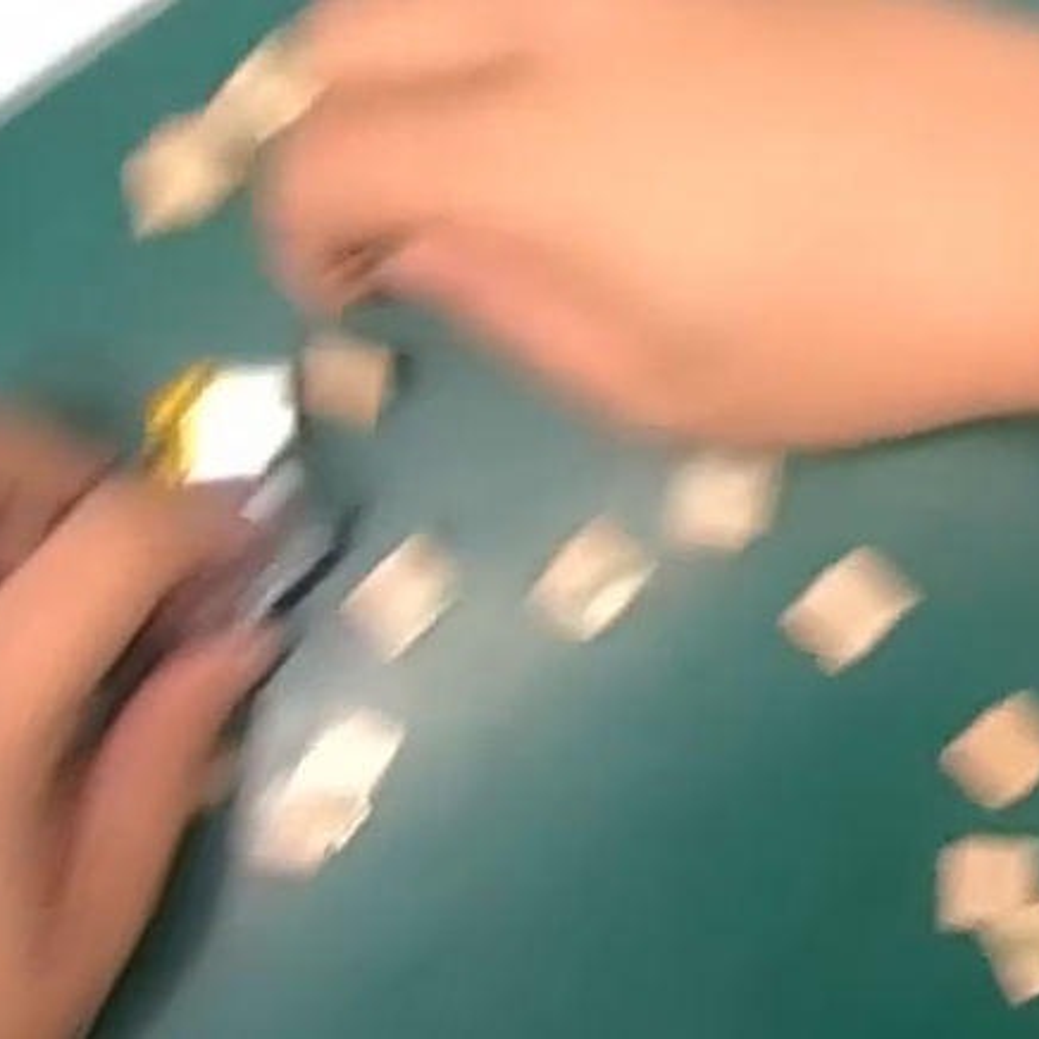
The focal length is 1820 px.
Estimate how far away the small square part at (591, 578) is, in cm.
34.8
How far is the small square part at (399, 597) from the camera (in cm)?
35.5
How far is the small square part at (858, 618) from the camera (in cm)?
34.2
